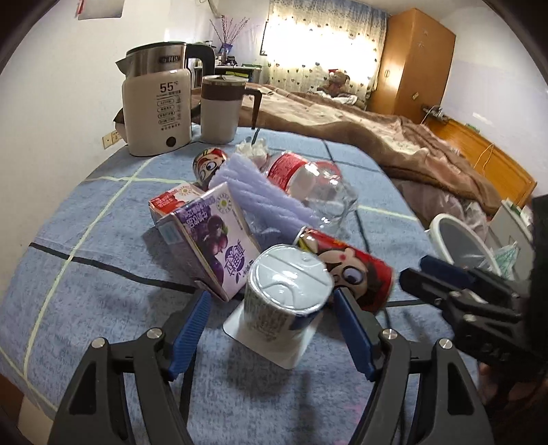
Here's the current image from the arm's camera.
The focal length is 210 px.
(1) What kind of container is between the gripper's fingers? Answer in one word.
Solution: Cup
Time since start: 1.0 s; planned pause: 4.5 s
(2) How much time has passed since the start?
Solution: 1.0 s since the start
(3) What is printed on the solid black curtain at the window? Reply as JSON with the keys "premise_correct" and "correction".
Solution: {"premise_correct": false, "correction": "The curtain is not solid black; it is pale with a small dark pattern."}
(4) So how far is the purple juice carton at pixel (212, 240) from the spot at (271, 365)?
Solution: 9.6 centimetres.
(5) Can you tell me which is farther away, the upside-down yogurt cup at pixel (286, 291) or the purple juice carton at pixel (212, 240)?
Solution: The purple juice carton.
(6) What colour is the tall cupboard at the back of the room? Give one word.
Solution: Brown
